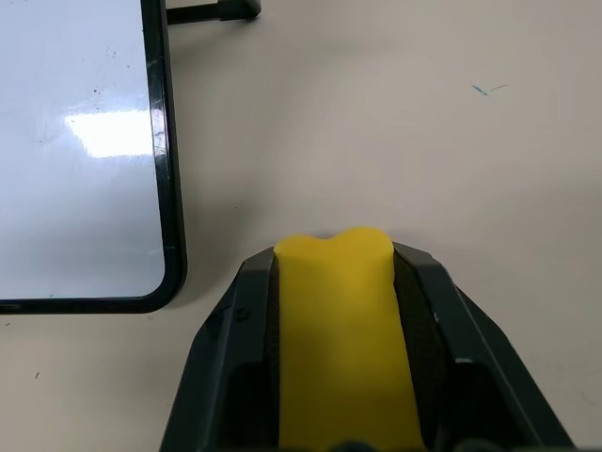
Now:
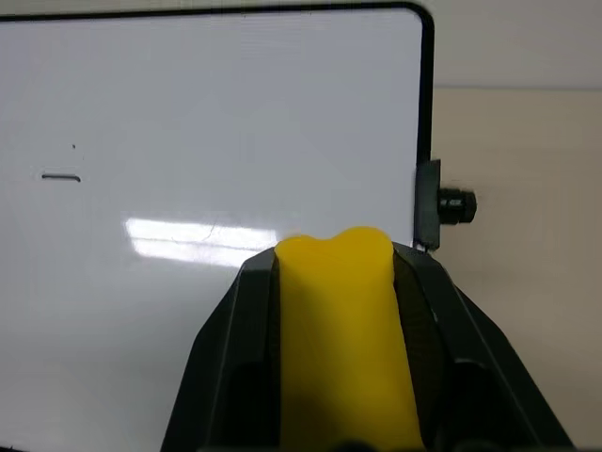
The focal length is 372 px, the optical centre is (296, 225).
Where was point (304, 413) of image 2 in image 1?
moved
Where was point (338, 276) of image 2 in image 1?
moved
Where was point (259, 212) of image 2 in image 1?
out of view
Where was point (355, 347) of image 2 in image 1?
moved
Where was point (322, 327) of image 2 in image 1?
moved
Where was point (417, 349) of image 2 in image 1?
on the gripper
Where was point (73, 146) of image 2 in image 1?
out of view
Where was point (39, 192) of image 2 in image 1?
out of view
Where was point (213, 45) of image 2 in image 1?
out of view
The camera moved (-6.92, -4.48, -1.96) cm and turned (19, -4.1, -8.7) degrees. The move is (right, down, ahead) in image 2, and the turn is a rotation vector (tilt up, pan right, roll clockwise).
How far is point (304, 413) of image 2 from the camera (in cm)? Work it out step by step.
Same point in image 1: it moved, so can't triangulate
Depth ≈ 7.8 cm
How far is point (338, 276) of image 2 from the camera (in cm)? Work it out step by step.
Same point in image 1: it moved, so can't triangulate
Depth ≈ 9.0 cm
